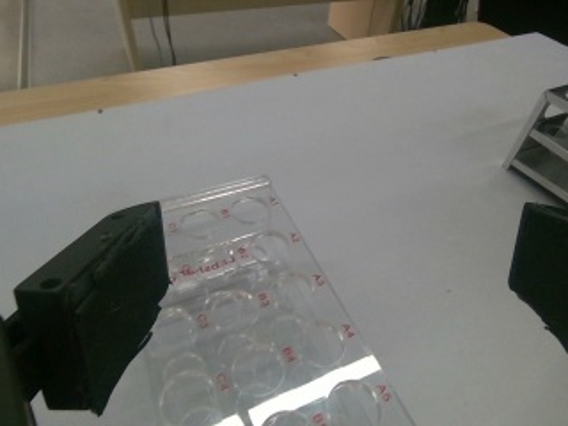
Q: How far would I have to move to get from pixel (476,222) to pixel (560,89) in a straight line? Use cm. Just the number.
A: 11.7
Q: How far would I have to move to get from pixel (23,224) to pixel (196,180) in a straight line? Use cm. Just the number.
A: 11.6
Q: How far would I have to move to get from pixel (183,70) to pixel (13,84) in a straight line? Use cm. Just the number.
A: 164.4
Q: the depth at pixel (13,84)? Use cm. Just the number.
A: 167.7
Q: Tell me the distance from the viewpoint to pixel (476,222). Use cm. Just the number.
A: 28.1
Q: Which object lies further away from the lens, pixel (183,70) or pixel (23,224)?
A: pixel (183,70)
